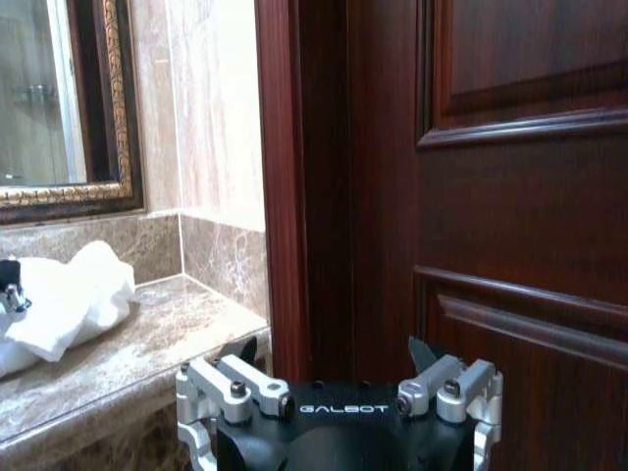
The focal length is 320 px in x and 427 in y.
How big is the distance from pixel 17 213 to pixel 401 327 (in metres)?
0.693

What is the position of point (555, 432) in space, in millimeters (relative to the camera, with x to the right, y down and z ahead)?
(267, 164, 356)

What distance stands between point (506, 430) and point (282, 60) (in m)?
0.468

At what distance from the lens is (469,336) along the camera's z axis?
414mm

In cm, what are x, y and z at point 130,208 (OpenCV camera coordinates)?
(-41.8, -4.9, 70.8)

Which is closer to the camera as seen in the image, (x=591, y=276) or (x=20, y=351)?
(x=591, y=276)

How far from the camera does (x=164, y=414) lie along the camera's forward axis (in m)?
0.433

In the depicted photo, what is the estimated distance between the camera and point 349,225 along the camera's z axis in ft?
1.749

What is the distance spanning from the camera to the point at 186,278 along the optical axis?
767mm

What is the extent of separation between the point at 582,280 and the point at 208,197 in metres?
0.634

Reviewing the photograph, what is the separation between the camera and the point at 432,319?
45.0 centimetres

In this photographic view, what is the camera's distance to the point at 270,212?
49.9cm

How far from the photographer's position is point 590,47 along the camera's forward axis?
1.002ft

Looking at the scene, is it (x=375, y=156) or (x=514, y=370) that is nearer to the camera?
(x=514, y=370)

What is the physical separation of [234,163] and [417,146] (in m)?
0.334

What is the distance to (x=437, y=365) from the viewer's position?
15.4 cm

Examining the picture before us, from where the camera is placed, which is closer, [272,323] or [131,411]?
[131,411]

